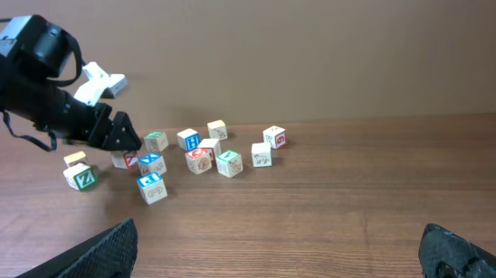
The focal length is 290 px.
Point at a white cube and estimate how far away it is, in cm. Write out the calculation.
Pixel: (151, 185)
Edges: (147, 175), (157, 201)
Apparent size = √((157 − 147)² + (201 − 175)²) = 28 px
Actual size ≈ 4.0 cm
Depth = focal length × actual size ÷ apparent size = 290 × 4.0 ÷ 28 = 41.4 cm
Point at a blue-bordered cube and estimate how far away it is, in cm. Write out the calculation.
Pixel: (187, 136)
Edges: (179, 144), (199, 134)
Apparent size = √((199 − 179)² + (144 − 134)²) = 22 px
Actual size ≈ 4.0 cm
Depth = focal length × actual size ÷ apparent size = 290 × 4.0 ÷ 22 = 52.7 cm
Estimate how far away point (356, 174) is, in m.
0.438
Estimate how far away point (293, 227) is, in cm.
35.2
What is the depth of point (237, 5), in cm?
53.7
